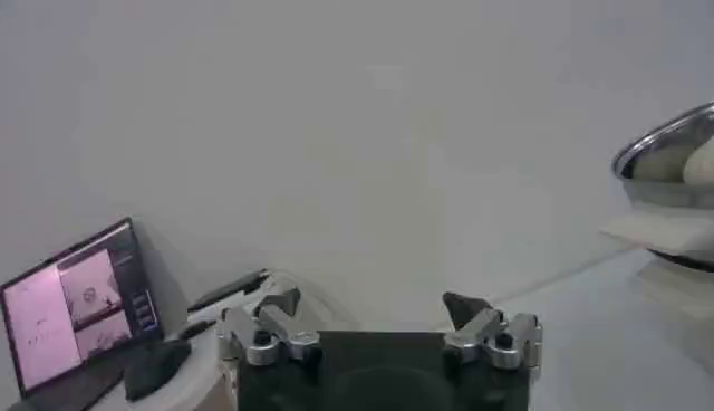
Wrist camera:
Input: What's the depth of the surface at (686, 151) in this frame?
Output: 40.2cm, roughly.
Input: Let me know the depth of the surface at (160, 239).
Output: The camera is 75.9cm from the surface at (160, 239).
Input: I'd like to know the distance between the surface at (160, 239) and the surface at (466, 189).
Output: 61.8cm or so.
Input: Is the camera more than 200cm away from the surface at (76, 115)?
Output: nope
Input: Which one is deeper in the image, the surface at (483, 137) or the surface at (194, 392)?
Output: That would be the surface at (483, 137).
